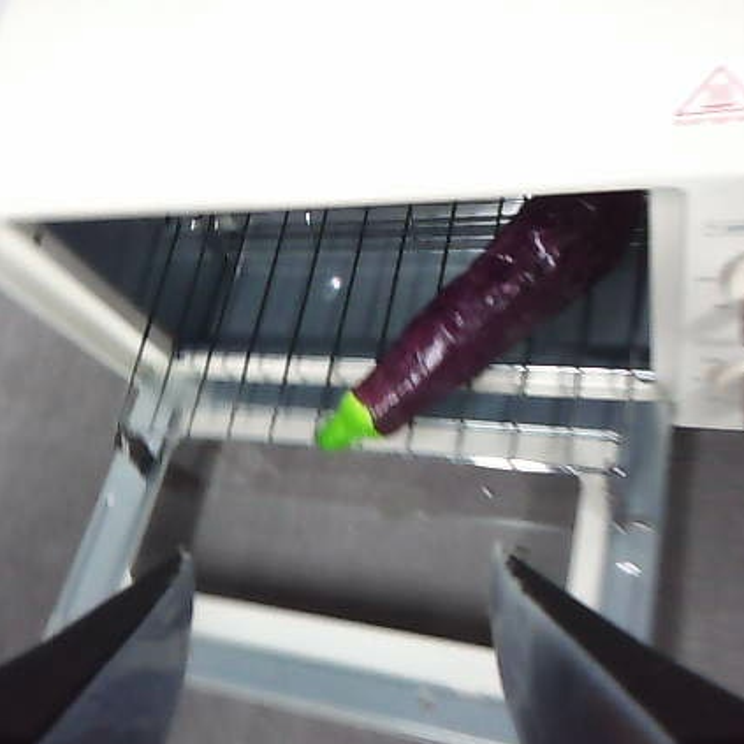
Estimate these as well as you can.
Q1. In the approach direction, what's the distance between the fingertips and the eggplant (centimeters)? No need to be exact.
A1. Looks like 20 centimeters.

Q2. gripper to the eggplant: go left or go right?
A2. I'm going with right.

